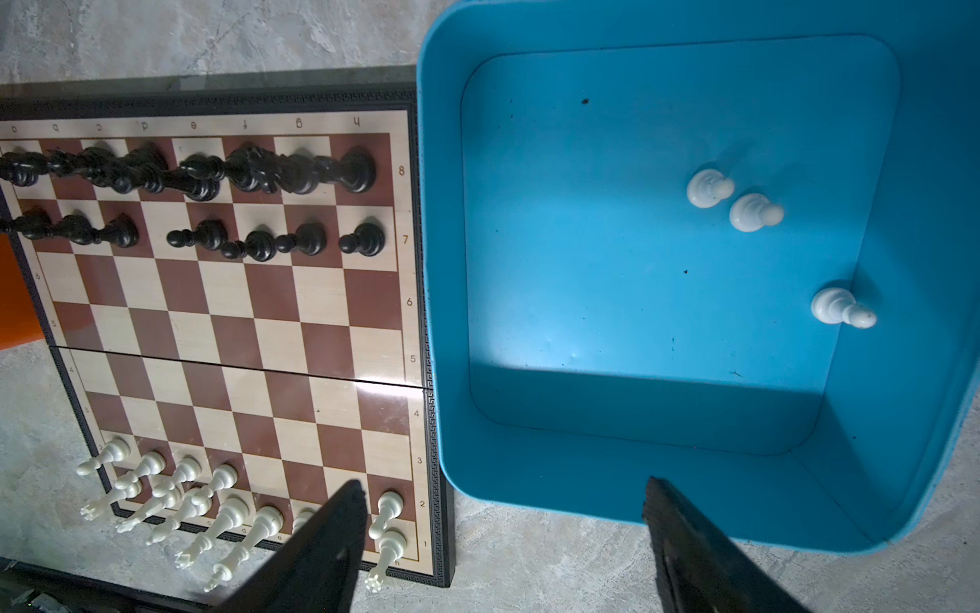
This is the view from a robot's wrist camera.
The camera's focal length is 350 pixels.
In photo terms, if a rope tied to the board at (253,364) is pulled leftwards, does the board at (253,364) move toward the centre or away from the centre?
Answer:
away from the centre
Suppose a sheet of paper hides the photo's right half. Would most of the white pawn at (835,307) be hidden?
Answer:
yes
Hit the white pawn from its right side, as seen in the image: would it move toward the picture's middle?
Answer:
yes
